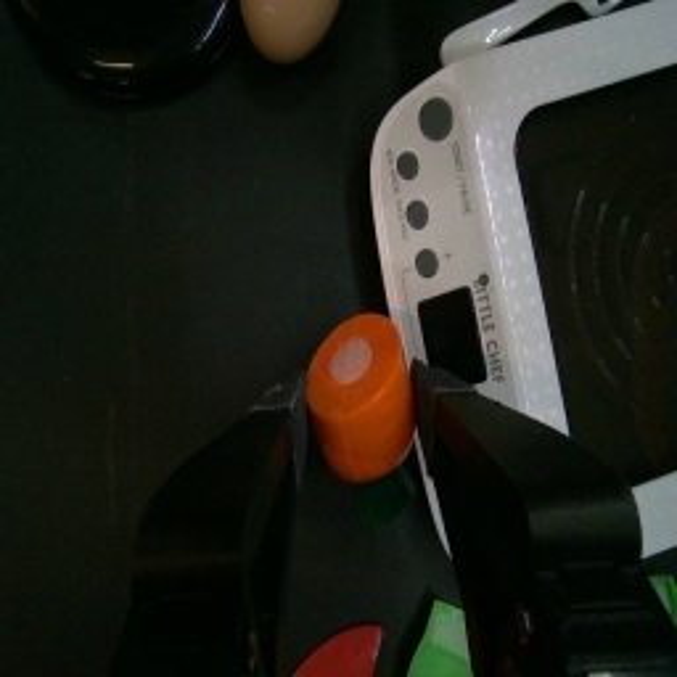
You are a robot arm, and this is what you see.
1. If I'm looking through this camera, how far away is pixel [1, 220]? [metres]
0.150
